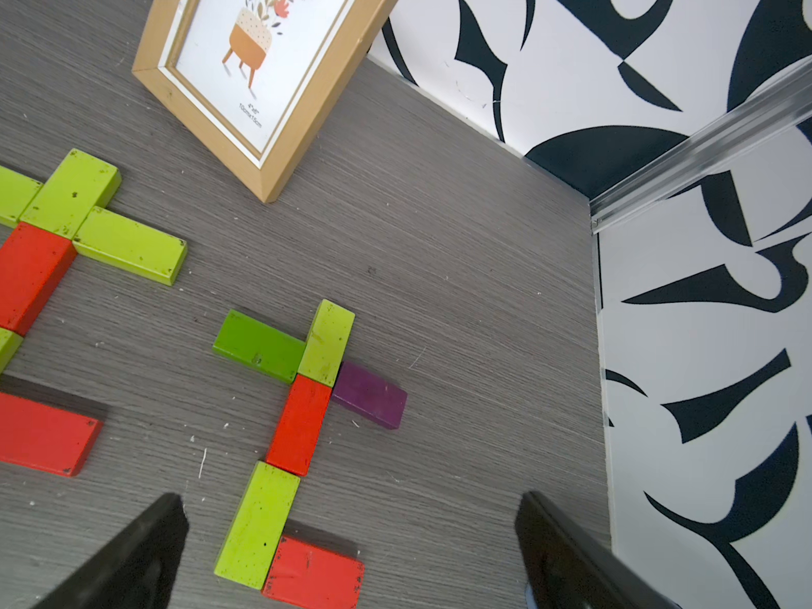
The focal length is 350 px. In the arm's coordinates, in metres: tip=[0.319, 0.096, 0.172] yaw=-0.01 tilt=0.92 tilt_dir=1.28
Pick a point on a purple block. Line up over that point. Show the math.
Purple block: pixel (377, 400)
Where the gripper would land: (281, 488)
Error right in the image: about 0.067 m
Error up in the image: about 0.057 m
Image right, in the arm's axes = (cos(yaw), sin(yaw)) = (cos(-0.01), sin(-0.01)) = (1.000, -0.010)
Image up, in the arm's axes = (-sin(yaw), cos(yaw)) = (0.010, 1.000)
Move = error right * image right + error up * image up = 0.067 * (1.000, -0.010) + 0.057 * (0.010, 1.000) = (0.068, 0.056) m
New position = tip + move = (0.319, 0.096) + (0.068, 0.056) = (0.387, 0.152) m
Distance to move = sqrt(0.068^2 + 0.056^2) = 0.088 m
Already lined up (within 0.02 m)? 0.088 >= 0.02, so no
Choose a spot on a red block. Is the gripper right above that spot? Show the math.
Red block: pixel (3, 428)
Where the gripper would land: (281, 488)
Error right in the image: about -0.149 m
Error up in the image: about 0.028 m
Image right, in the arm's axes = (cos(yaw), sin(yaw)) = (cos(-0.01), sin(-0.01)) = (1.000, -0.010)
Image up, in the arm's axes = (-sin(yaw), cos(yaw)) = (0.010, 1.000)
Move = error right * image right + error up * image up = -0.149 * (1.000, -0.010) + 0.028 * (0.010, 1.000) = (-0.149, 0.029) m
New position = tip + move = (0.319, 0.096) + (-0.149, 0.029) = (0.170, 0.125) m
Distance to move = sqrt((-0.149)^2 + 0.029^2) = 0.152 m
Lined up (within 0.02 m)? 0.152 >= 0.02, so no
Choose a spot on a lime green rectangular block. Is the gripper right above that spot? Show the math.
Lime green rectangular block: pixel (82, 185)
Where the gripper would land: (281, 488)
Error right in the image: about -0.150 m
Error up in the image: about 0.172 m
Image right, in the arm's axes = (cos(yaw), sin(yaw)) = (cos(-0.01), sin(-0.01)) = (1.000, -0.010)
Image up, in the arm's axes = (-sin(yaw), cos(yaw)) = (0.010, 1.000)
Move = error right * image right + error up * image up = -0.150 * (1.000, -0.010) + 0.172 * (0.010, 1.000) = (-0.148, 0.173) m
New position = tip + move = (0.319, 0.096) + (-0.148, 0.173) = (0.171, 0.269) m
Distance to move = sqrt((-0.148)^2 + 0.173^2) = 0.228 m
Lined up (within 0.02 m)? 0.228 >= 0.02, so no
